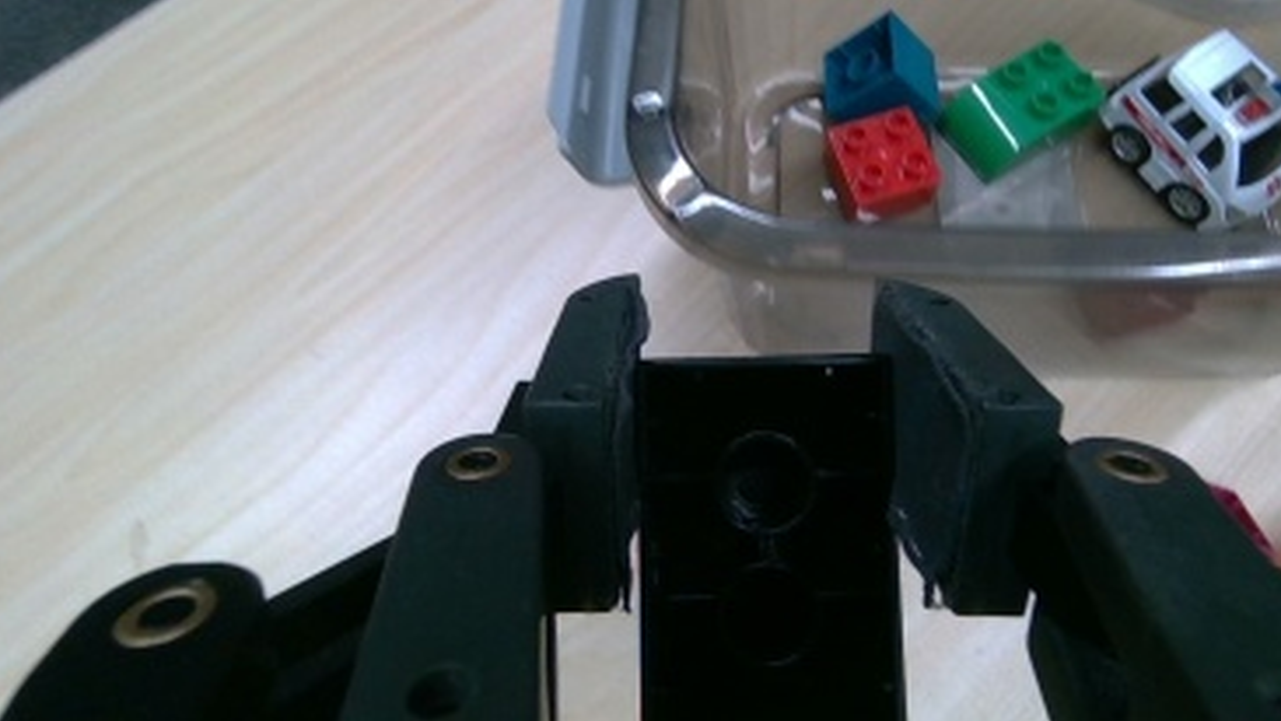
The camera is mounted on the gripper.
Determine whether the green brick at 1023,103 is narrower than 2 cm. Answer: no
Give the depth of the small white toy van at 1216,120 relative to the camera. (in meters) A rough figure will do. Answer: That's 0.25 m.
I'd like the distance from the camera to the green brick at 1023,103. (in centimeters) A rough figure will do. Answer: It's roughly 27 cm from the lens.
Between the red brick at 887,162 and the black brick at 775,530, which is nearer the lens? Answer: Pretty sure it's the black brick.
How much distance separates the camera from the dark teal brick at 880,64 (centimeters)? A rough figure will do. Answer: It's roughly 28 cm from the lens.
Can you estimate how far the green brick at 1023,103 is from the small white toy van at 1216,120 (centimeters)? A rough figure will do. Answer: Close to 6 cm.
